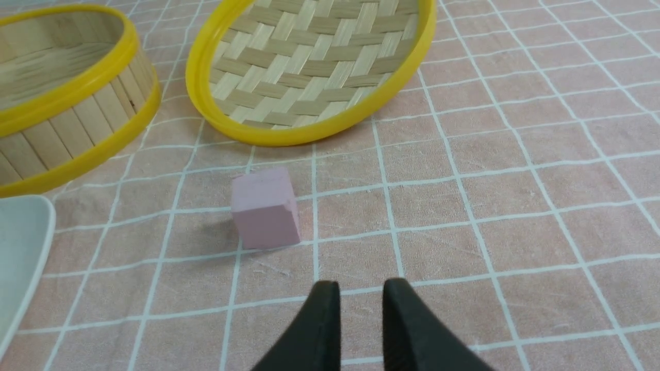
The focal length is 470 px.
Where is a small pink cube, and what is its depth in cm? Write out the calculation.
Pixel: (264, 207)
Edges: (255, 172), (272, 247)
Span in the image = √((272 − 255)² + (247 − 172)²) = 77 px
True span ≈ 4.7 cm
Distance = focal length × true span / span in the image = 470 × 4.7 / 77 = 28.7 cm
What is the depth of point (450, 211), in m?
0.286
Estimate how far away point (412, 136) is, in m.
0.345
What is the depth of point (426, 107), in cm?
37.2
